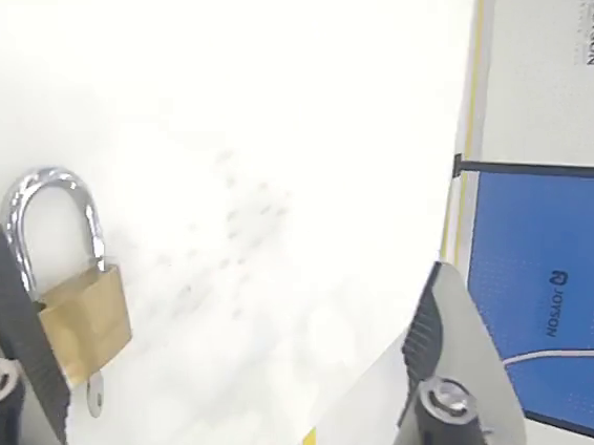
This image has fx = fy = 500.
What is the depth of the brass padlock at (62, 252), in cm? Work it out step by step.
True size ≈ 7.6 cm
Edges: (32, 172), (105, 365)
Size in the image = √((105 - 32)² + (365 - 172)²) = 206 px
Depth = focal length · true size / size in the image = 500 · 7.6 / 206 = 18.4 cm
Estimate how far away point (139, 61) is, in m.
0.194
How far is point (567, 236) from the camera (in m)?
2.661
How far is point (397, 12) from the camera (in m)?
0.374
